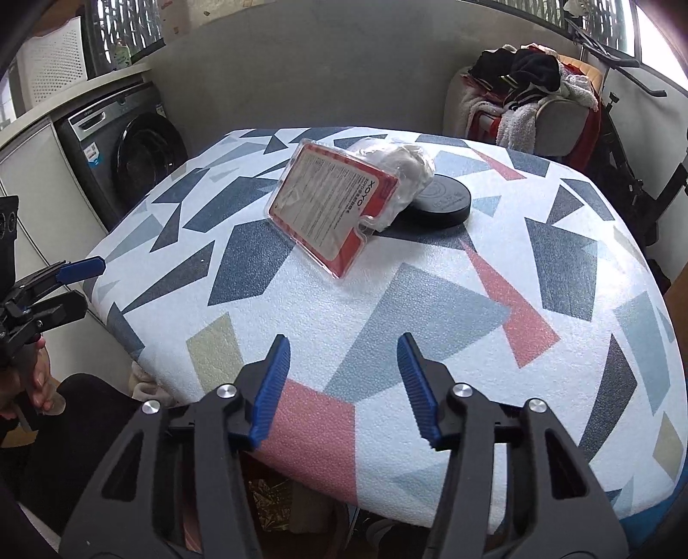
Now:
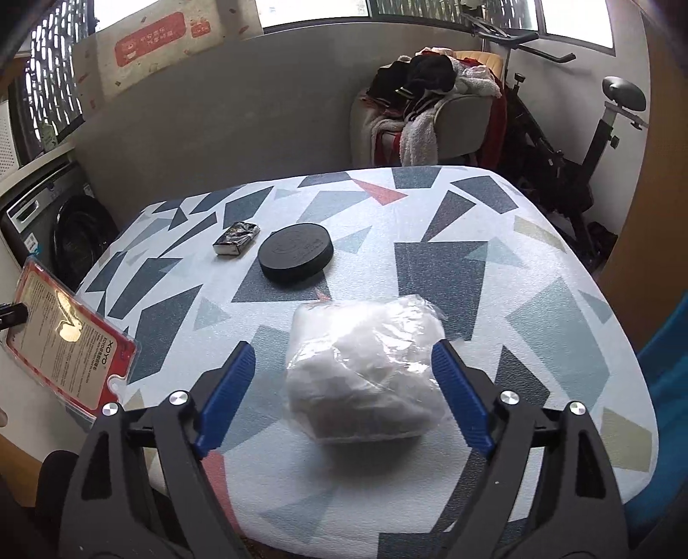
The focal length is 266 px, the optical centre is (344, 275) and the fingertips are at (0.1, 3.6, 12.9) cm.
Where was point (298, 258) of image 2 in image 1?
[442, 206]
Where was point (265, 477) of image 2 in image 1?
[409, 433]
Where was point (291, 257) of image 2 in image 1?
[433, 203]
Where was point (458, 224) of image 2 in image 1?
[573, 218]
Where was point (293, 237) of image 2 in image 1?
[433, 185]
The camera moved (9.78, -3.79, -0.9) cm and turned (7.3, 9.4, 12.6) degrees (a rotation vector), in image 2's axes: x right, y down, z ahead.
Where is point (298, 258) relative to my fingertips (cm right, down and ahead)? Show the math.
In image 1: (442, 206)
Lens distortion: too large to triangulate
Estimated depth ≈ 29.3 cm
Right of the camera = (x - centre x) · depth / focal length = (298 - 344) · 29.3 / 266 = -5.1 cm
Down from the camera = (y - centre y) · depth / focal length = (258 - 275) · 29.3 / 266 = -1.9 cm
Offset = (right, down, depth) - fingertips = (-5.1, -1.9, 29.3) - (0.1, 3.6, 12.9) = (-5.2, -5.5, 16.4) cm
Would the fingertips close on that exact spot? no
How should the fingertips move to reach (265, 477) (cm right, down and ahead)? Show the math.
In image 1: (409, 433)
Lens distortion: too large to triangulate
Estimated depth ≈ 14.4 cm
Right of the camera ≈ -5.7 cm
Down from the camera ≈ 14.6 cm
Offset = (right, down, depth) - fingertips = (-5.7, 14.6, 14.4) - (0.1, 3.6, 12.9) = (-5.8, 11.0, 1.5) cm
Would the fingertips close on that exact spot? no
